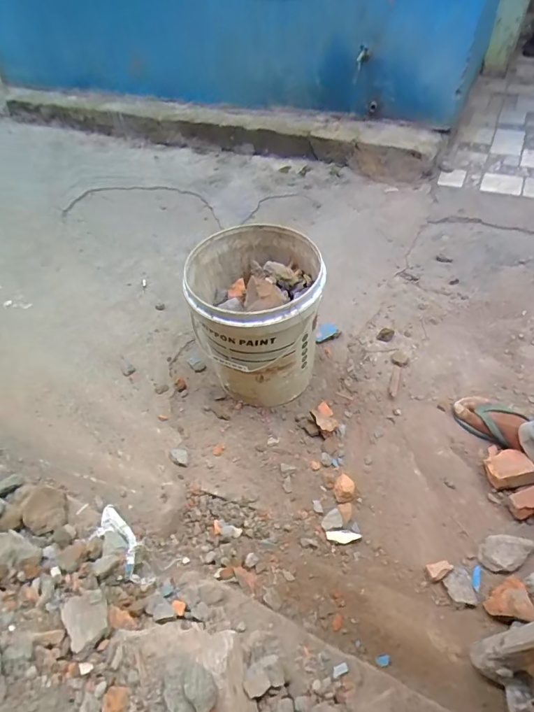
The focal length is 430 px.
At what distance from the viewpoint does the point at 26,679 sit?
551mm

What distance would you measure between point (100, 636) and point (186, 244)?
1.249 meters

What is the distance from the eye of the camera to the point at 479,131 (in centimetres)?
175.4

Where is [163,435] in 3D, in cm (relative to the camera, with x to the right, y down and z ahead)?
(-26.2, 20.1, 108.3)

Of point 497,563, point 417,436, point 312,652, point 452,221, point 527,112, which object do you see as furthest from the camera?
point 527,112

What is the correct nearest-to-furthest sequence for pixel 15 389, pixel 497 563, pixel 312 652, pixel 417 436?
1. pixel 312 652
2. pixel 497 563
3. pixel 417 436
4. pixel 15 389

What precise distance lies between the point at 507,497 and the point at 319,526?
417 millimetres

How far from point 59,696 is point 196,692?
0.192 m

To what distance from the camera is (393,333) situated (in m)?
1.287

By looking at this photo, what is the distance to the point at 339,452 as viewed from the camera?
1.042m

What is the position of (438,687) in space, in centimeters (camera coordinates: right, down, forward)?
(30.0, 57.9, 75.0)

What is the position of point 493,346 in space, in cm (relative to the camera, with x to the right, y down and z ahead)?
(65.1, -2.7, 123.0)

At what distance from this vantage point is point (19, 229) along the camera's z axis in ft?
4.948

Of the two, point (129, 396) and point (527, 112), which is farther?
point (527, 112)

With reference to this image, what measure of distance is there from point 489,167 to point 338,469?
4.337ft

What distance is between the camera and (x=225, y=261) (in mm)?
1065

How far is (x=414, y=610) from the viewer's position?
833 millimetres

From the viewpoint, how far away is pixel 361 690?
0.634 metres

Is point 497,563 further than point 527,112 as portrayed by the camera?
No

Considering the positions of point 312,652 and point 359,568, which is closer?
point 312,652

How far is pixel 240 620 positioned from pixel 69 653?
250mm

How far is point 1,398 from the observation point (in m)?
1.160

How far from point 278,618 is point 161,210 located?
1.479m
